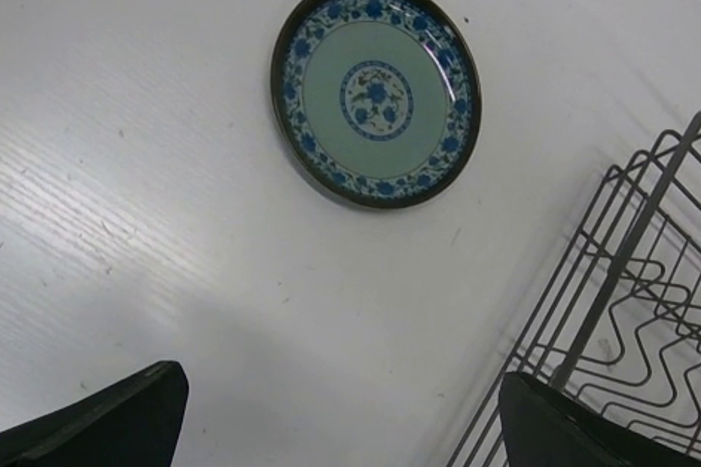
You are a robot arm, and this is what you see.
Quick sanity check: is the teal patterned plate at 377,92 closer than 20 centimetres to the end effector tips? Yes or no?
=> no
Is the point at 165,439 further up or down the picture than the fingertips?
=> down
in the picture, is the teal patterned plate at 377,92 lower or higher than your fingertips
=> higher
